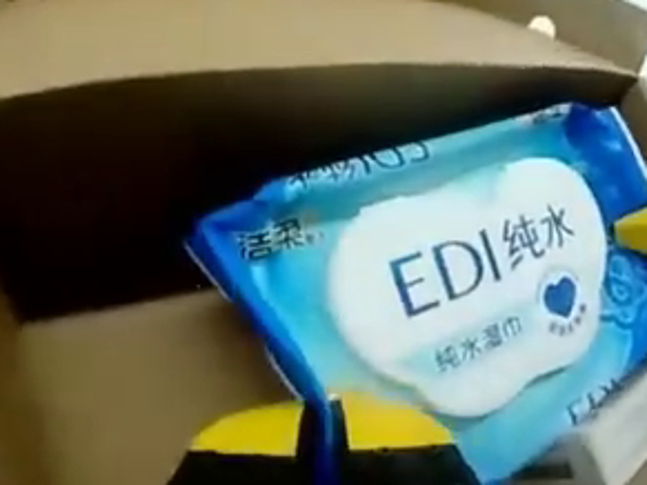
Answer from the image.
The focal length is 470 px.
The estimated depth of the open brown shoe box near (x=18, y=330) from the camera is 13.3 centimetres.
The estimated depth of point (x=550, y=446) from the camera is 13.7 centimetres.
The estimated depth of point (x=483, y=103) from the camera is 16.1 centimetres.
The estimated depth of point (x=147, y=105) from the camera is 10.7 centimetres.
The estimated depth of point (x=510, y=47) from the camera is 17.3 centimetres.
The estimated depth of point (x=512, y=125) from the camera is 15.7 centimetres.
